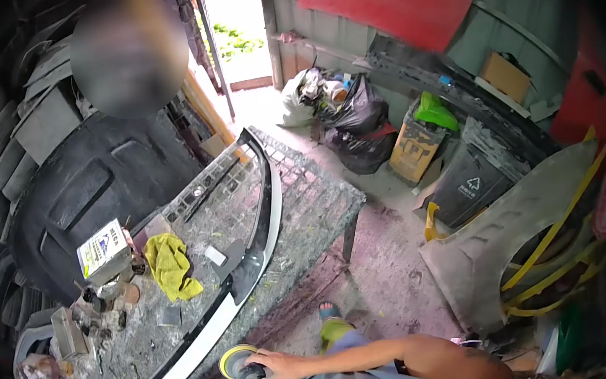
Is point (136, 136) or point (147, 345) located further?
point (136, 136)

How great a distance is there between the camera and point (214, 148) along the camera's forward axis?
1781 mm

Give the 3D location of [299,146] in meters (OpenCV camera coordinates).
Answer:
(-0.027, -0.392, 2.106)

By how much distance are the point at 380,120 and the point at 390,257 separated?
1068 millimetres

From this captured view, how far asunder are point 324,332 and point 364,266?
2.755 feet

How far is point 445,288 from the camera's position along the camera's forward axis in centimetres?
125.0

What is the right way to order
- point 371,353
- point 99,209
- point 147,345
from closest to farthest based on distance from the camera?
point 371,353 → point 147,345 → point 99,209

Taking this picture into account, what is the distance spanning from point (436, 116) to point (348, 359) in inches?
54.40

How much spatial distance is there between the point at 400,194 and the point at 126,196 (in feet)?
7.015

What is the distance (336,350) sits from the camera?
1.906 feet

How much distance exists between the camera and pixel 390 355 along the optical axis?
1.094 feet

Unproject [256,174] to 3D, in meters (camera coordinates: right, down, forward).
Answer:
(-0.190, -0.061, 0.942)

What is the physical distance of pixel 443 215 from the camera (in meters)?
1.602

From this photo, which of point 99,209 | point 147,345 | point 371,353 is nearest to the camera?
point 371,353

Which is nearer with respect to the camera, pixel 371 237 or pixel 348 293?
pixel 348 293

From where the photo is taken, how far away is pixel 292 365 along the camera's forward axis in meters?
0.385

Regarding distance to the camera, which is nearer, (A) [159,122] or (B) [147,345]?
(B) [147,345]

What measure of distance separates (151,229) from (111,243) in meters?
0.231

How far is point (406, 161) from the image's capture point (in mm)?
1686

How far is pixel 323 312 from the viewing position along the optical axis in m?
1.299

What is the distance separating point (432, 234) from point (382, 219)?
0.406 meters

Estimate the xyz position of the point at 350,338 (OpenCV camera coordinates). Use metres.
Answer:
(0.149, 0.441, 0.586)

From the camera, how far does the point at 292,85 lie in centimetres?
196.7
